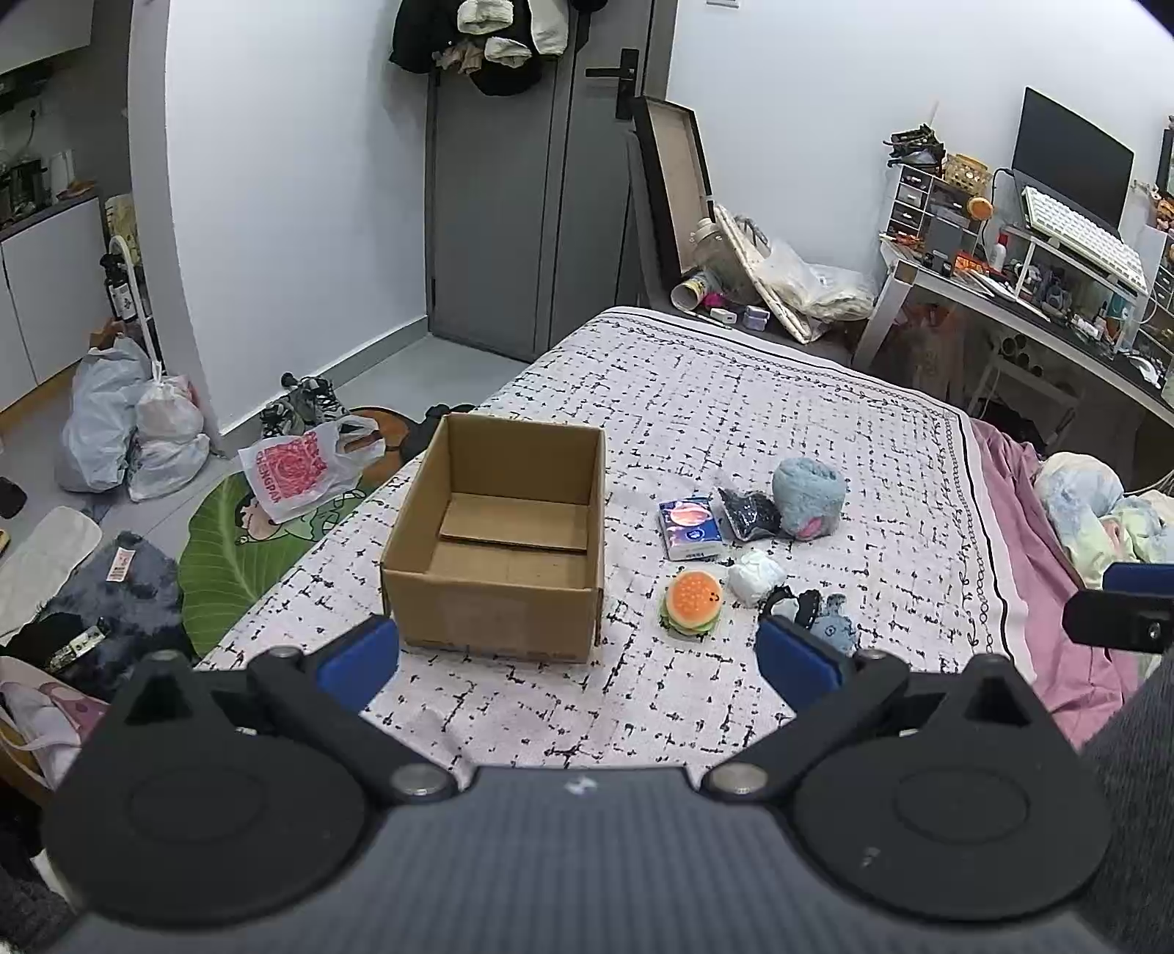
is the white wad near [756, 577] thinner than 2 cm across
No.
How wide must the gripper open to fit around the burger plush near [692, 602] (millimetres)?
Best guess: 51 mm.
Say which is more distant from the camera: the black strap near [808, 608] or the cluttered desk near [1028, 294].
That would be the cluttered desk.
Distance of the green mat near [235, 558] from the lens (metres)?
Depth: 1.009 m.
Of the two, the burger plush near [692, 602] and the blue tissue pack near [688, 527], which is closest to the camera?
The burger plush is in front.
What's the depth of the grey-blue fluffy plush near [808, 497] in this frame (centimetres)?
Roughly 50.3 cm from the viewpoint.
